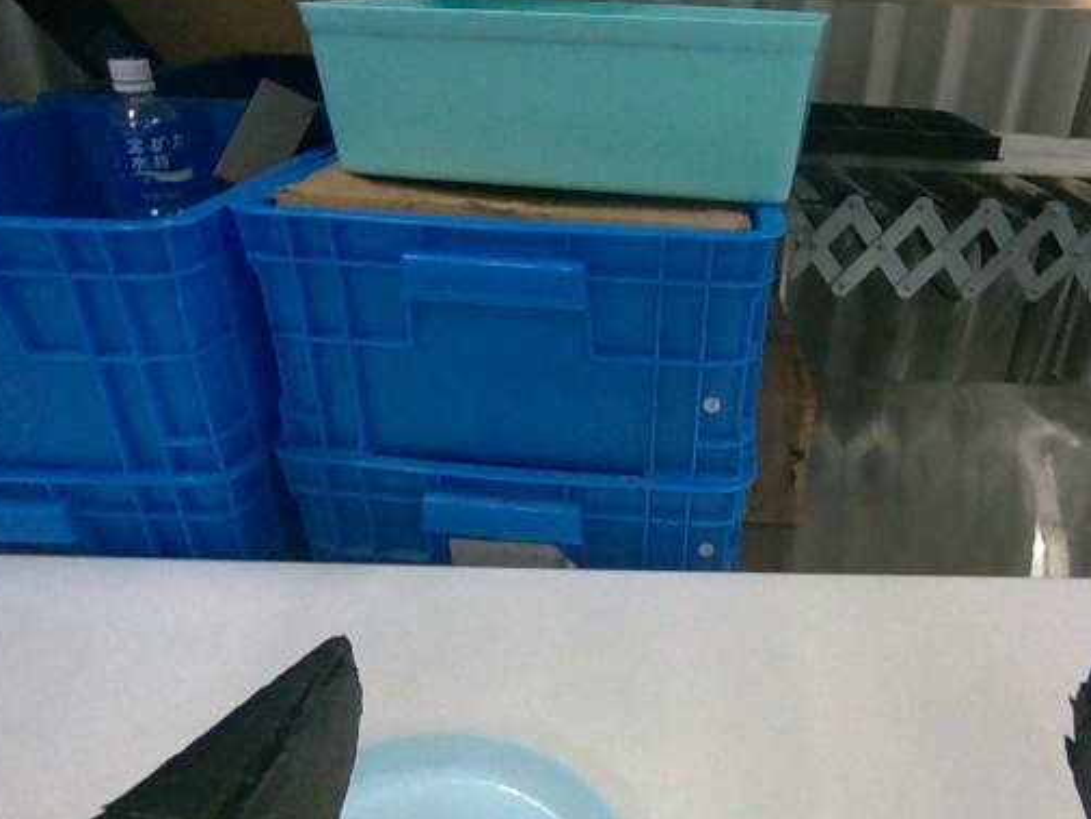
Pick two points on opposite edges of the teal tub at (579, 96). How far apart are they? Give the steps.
Real size ≈ 29.6 cm
Endpoints: (323, 84), (804, 108)
Size in the image = √((804 - 323)² + (108 - 84)²) = 482 px
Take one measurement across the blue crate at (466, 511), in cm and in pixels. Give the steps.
Real size ≈ 29.5 cm
Endpoints: (298, 503), (740, 526)
Size in the image = √((740 - 298)² + (526 - 503)²) = 443 px
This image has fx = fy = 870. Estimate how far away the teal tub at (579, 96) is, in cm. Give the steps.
Distance from the camera = focal length · real size / size in the image = 870 · 29.6 / 482 = 53.4 cm
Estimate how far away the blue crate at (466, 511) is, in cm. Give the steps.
Distance from the camera = focal length · real size / size in the image = 870 · 29.5 / 443 = 57.9 cm
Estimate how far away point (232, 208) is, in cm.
48.2
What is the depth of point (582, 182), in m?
0.54
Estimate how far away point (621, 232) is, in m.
0.47
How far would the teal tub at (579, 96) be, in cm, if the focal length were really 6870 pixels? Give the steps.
Distance from the camera = focal length · real size / size in the image = 6870 · 29.6 / 482 = 421.9 cm
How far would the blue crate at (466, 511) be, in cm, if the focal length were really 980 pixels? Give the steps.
Distance from the camera = focal length · real size / size in the image = 980 · 29.5 / 443 = 65.3 cm
